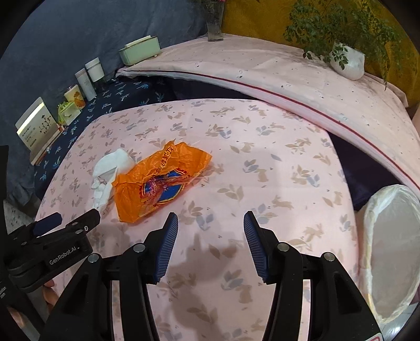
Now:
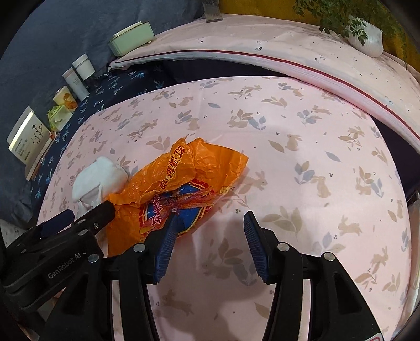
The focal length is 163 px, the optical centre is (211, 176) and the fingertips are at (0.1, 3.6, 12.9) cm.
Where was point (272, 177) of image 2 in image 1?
[227, 167]
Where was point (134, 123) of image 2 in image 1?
[139, 127]
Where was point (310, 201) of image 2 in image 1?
[251, 183]
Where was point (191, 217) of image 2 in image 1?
[175, 190]
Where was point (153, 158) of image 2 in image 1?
[152, 152]
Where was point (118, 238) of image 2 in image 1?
[124, 205]
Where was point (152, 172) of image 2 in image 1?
[150, 162]
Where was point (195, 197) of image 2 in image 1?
[178, 179]
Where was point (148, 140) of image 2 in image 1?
[150, 140]
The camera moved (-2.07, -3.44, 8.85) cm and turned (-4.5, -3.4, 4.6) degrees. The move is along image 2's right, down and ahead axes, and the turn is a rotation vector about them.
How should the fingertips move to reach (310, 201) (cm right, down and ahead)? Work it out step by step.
Match in image 1: (251, 183)
Lens distortion: too large to triangulate
Depth ≈ 12.4 cm
Right of the camera ≈ 8.9 cm
Down from the camera ≈ 2.2 cm
Offset = (right, down, depth) − fingertips = (8.9, 2.2, 12.4) − (0.1, 3.6, 12.9) = (8.8, -1.4, -0.5) cm
Between the fingers? no
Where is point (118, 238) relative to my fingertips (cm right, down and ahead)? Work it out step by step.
Match in image 1: (124, 205)
Lens distortion: too large to triangulate
Depth ≈ 12.7 cm
Right of the camera ≈ -8.7 cm
Down from the camera ≈ 5.8 cm
Offset = (right, down, depth) − fingertips = (-8.7, 5.8, 12.7) − (0.1, 3.6, 12.9) = (-8.8, 2.2, -0.2) cm
Between the fingers? no
